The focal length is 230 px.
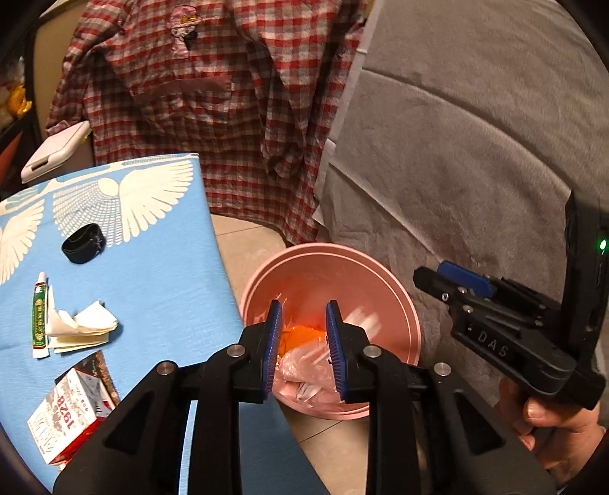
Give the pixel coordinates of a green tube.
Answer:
(39,316)

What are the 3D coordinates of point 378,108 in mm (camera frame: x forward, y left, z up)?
(298, -112, 212)

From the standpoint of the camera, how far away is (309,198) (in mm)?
533

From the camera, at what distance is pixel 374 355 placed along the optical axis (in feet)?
0.25

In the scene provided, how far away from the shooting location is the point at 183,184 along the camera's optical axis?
1.008ft

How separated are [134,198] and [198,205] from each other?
0.361 ft

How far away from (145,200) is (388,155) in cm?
36.1

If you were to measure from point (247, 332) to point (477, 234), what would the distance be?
263mm

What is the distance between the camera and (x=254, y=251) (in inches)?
26.50

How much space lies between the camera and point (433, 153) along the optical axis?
0.809 ft

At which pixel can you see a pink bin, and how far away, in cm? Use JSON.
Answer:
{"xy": [396, 301], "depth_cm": 34.1}

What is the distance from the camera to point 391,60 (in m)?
0.25

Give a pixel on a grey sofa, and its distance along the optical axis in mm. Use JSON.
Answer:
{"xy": [475, 152], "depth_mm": 195}

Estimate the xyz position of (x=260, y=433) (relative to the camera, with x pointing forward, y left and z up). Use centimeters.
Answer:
(13.8, 3.5, -14.5)

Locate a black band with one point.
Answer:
[82,244]

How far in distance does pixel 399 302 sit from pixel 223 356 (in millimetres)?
318

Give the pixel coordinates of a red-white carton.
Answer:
[66,415]

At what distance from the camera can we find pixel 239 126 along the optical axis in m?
0.50

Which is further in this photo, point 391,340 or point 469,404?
point 391,340

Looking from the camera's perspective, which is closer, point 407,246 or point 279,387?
point 407,246

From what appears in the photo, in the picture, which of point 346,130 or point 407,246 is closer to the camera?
point 407,246

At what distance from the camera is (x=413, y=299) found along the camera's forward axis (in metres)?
0.33

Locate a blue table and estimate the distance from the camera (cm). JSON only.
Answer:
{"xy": [160, 267], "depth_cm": 21.7}
